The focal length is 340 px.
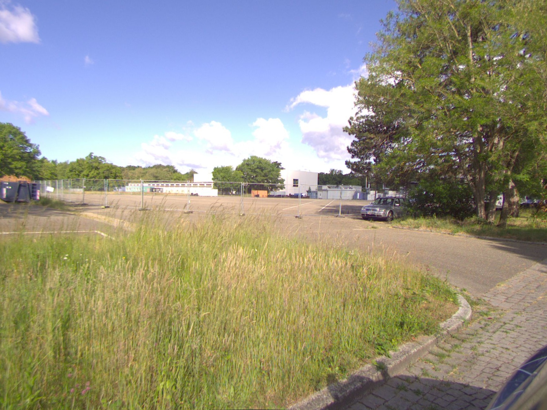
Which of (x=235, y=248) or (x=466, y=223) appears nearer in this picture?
(x=235, y=248)

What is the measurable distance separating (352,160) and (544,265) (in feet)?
56.7

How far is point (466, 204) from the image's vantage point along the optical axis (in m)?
17.8

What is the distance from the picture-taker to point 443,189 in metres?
16.7

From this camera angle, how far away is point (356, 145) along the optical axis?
25.1 meters

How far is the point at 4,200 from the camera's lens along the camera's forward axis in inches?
965

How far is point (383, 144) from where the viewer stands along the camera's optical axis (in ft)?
88.4

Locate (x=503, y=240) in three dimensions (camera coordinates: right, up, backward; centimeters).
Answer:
(840, -125, -1292)

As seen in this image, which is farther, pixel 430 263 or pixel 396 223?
pixel 396 223

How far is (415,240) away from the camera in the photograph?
1176 cm

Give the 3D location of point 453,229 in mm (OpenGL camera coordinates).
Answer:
(7735, -1011, -15067)

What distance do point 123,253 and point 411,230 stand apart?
13257 mm

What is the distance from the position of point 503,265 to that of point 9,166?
76.6 meters

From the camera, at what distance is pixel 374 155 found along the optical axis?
26239 mm

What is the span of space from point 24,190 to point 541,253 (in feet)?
102

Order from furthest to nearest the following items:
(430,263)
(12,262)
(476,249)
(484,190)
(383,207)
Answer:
(383,207)
(484,190)
(476,249)
(430,263)
(12,262)

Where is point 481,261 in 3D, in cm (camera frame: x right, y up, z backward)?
(496, -130, -841)

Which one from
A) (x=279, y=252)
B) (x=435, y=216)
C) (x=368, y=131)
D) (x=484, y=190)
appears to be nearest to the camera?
(x=279, y=252)

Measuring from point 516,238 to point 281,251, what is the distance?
36.5 ft

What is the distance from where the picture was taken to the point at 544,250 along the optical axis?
35.5ft

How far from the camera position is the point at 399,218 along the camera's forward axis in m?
19.1

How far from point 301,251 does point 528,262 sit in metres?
6.27
